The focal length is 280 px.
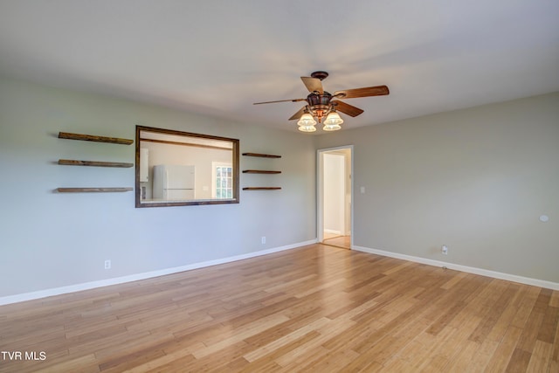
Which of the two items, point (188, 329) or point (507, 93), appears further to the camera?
point (507, 93)

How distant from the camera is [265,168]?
5.43 m

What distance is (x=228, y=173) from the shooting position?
305 inches

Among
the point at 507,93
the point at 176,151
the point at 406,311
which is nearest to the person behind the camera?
the point at 406,311

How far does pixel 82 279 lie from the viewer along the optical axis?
11.4 ft

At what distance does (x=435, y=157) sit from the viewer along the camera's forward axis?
453cm

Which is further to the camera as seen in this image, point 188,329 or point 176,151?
point 176,151

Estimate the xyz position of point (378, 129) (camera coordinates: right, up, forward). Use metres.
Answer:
(1.87, 1.07, 5.27)

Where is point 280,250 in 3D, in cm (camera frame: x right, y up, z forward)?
(3, -129, 562)

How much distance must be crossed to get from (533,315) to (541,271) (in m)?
1.14

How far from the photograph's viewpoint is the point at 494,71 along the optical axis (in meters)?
2.85

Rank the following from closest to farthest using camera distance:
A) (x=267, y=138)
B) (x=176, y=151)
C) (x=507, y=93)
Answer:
(x=507, y=93) → (x=267, y=138) → (x=176, y=151)

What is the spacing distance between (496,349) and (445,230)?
245 centimetres

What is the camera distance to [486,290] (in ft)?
11.4

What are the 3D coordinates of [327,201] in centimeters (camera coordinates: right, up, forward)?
(134, -42, 782)

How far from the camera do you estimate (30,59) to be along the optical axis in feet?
8.51

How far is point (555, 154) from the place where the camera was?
3494 millimetres

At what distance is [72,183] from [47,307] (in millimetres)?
1398

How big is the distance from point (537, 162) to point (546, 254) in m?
1.18

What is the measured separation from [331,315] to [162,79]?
307 centimetres

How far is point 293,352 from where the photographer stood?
7.16 ft

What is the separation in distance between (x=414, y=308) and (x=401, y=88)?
2482mm

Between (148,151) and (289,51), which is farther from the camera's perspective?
(148,151)
